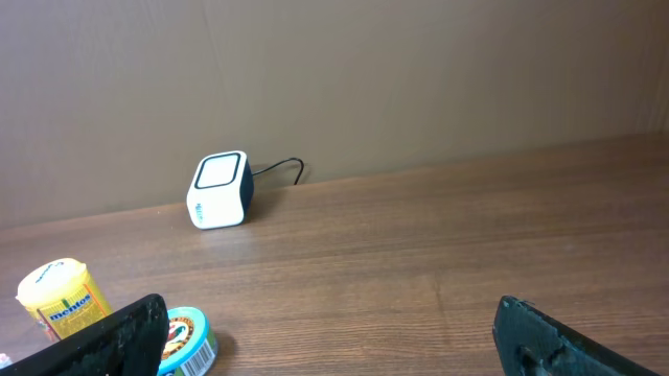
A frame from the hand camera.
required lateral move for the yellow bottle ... Left
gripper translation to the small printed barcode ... 11.4 cm to the left, then 19.0 cm down, then 13.4 cm forward
